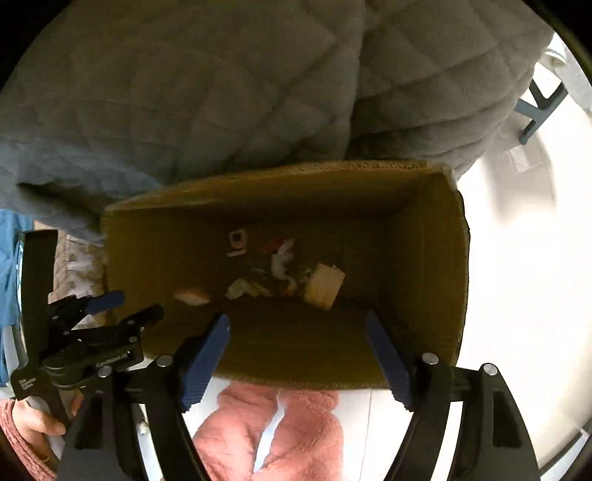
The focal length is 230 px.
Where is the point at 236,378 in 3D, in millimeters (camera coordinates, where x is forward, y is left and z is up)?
(181, 57, -111)

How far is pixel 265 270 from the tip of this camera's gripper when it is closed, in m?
0.416

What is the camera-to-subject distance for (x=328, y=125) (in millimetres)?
160

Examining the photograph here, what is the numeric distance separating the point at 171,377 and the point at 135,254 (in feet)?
0.886

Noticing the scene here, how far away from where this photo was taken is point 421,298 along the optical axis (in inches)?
9.54

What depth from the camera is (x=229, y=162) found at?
7.84 inches

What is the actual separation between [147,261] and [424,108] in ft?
1.239

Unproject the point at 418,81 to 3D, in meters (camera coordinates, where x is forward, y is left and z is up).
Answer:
(0.103, -0.081, 0.119)

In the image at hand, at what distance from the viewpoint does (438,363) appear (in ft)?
0.229

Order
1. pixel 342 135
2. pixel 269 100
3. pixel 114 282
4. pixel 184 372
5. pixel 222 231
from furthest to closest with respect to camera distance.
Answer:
pixel 222 231, pixel 114 282, pixel 342 135, pixel 269 100, pixel 184 372

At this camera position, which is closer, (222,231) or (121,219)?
(121,219)

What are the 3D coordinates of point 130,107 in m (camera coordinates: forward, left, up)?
(0.099, 0.118, 0.105)

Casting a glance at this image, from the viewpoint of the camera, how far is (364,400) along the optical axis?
1.708ft

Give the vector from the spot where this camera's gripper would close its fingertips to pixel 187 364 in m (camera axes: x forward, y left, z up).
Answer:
(-0.056, 0.044, -0.005)

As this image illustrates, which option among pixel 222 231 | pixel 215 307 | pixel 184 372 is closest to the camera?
pixel 184 372

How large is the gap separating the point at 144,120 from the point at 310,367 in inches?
10.22

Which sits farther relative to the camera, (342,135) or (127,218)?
(127,218)

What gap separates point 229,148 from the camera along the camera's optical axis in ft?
0.581

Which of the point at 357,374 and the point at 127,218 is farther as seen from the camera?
the point at 127,218

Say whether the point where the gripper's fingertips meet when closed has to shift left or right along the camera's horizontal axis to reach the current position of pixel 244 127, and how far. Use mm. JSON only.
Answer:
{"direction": "left", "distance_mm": 43}

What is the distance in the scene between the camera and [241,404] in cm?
39.8

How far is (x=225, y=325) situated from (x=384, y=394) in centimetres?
59.6

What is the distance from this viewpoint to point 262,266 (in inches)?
21.20

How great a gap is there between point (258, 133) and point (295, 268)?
38.7 centimetres

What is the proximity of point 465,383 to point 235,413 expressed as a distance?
0.448m

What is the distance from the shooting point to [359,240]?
0.502 m

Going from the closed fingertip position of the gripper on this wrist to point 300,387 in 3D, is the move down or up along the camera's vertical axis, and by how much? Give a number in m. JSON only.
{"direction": "down", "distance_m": 0.073}
